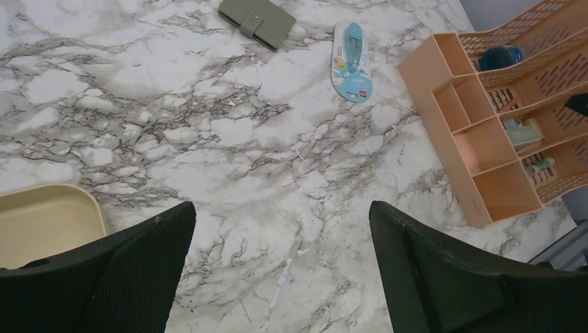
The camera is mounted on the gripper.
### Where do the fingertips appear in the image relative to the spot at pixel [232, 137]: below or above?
Below

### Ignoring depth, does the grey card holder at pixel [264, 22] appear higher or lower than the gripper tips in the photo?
Higher

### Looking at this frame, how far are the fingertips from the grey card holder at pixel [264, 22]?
39.8 cm

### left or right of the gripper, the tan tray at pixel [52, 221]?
Left

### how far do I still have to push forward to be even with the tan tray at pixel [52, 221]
7.4 cm

